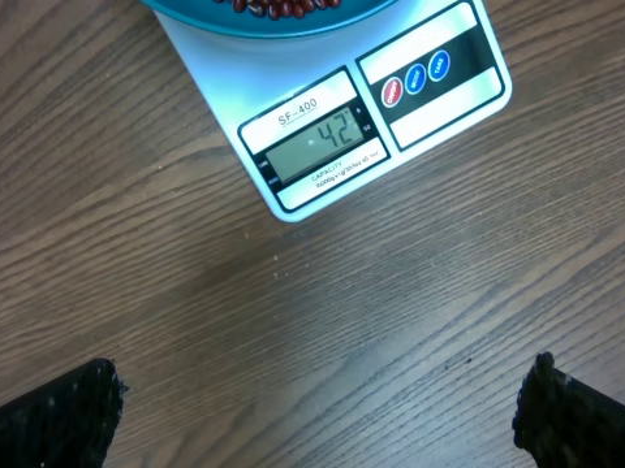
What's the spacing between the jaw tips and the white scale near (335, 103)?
169 mm
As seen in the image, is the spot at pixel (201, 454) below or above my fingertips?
below
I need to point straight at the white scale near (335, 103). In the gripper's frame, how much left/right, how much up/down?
right 5 mm / up 36 mm
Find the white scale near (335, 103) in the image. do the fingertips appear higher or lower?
lower
